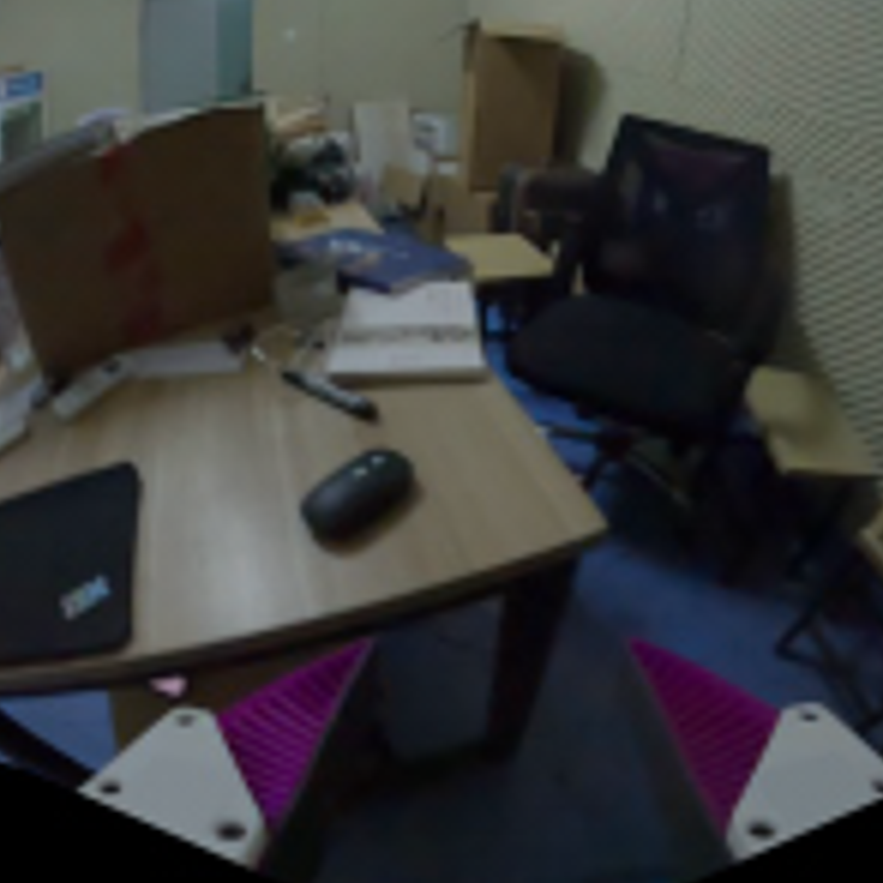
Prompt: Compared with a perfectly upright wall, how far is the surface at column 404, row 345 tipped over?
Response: Approximately 88 degrees.

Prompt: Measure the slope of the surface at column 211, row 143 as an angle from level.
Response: Approximately 88 degrees.

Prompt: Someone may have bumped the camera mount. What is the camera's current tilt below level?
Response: Approximately 40 degrees.

